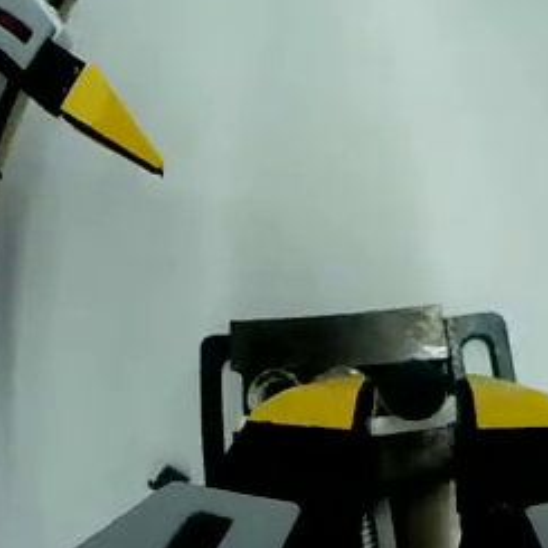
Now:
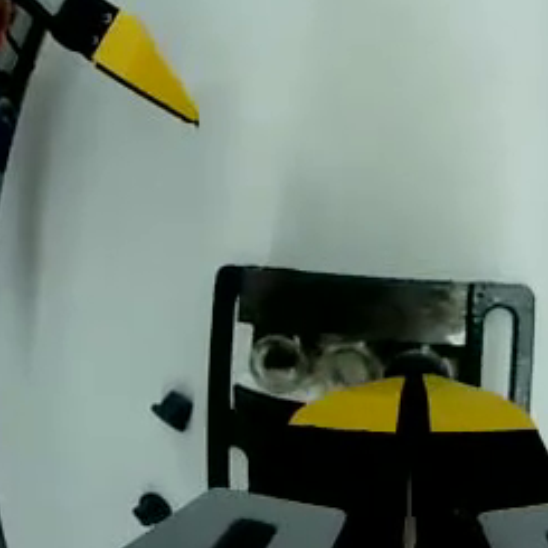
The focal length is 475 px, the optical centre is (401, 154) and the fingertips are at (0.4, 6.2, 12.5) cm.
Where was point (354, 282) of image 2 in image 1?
[333, 320]
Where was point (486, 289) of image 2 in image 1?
[458, 322]
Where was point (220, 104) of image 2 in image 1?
[184, 175]
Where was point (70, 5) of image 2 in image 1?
[40, 60]
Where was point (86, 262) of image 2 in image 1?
[64, 342]
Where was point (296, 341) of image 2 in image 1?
[290, 374]
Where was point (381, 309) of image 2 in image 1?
[365, 337]
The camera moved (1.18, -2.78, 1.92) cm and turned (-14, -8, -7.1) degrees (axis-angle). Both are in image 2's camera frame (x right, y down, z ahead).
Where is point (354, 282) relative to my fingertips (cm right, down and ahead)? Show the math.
Same point in image 1: (333, 320)
Lens distortion: small
Corrected for the turn = (333, 320) rotated by (14, 8, 7.1) degrees = (390, 192)
Disparity in y = 192 - 282 = -90 px
Pixels from centre = 192 - 154 = 38 px
Depth = (focal length * move down - pixels from centre * move ahead) / disparity = (475 * (-2.78) - 38 * 1.92) / (-90) = (-1320.5 - 72.96) / (-90) = -1393.46 / (-90) = 15.5 cm
Right of the camera ~ -1.6 cm
Down from the camera ~ 4.3 cm
Offset = (right, down, depth) - fingertips = (-1.6, 4.3, 15.5) - (0.4, 6.2, 12.5) = (-2.0, -1.9, 3.0) cm
Between the fingers? no
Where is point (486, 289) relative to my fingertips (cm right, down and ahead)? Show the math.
Same point in image 1: (458, 322)
Lens distortion: small
Corrected for the turn = (458, 322) rotated by (14, 8, 7.1) degrees = (508, 212)
Disparity in y = 212 - 289 = -77 px
Pixels from centre = 212 - 154 = 58 px
Depth = (focal length * move down - pixels from centre * move ahead) / disparity = (475 * (-2.78) - 58 * 1.92) / (-77) = (-1320.5 - 111.36) / (-77) = -1431.86 / (-77) = 18.6 cm
Right of the camera ~ 3.5 cm
Down from the camera ~ 5.5 cm
Offset = (right, down, depth) - fingertips = (3.5, 5.5, 18.6) - (0.4, 6.2, 12.5) = (3.1, -0.7, 6.1) cm
Between the fingers? no
